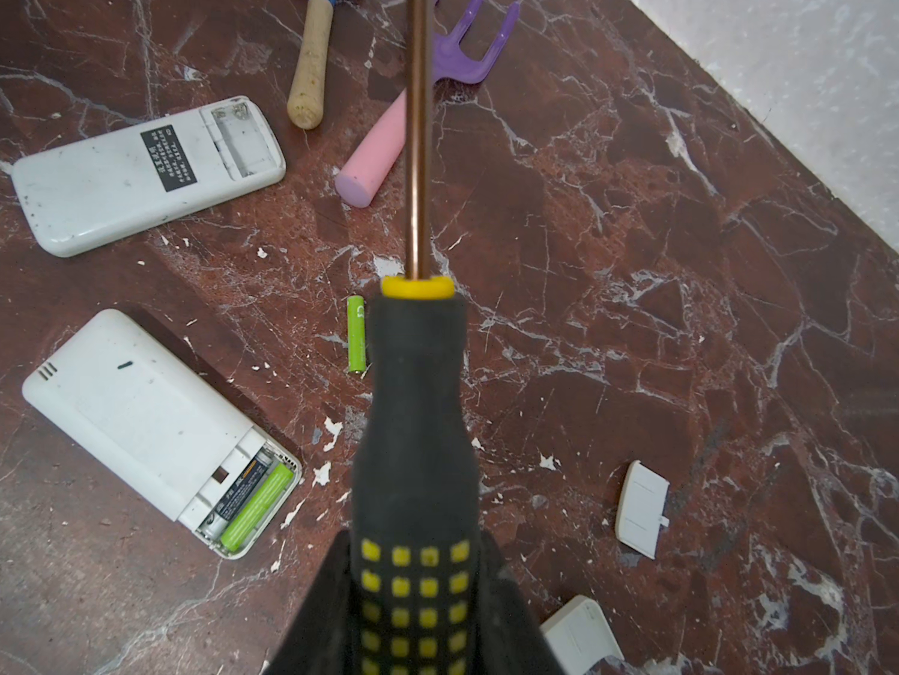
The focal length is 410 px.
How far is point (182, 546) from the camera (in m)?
0.205
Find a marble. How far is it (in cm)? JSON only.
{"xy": [705, 330], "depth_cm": 32.1}
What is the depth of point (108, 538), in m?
0.198
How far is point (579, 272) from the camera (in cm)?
30.4
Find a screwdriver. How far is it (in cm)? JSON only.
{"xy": [388, 531], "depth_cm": 6.2}
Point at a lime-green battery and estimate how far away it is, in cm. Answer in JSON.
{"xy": [357, 310], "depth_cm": 24.5}
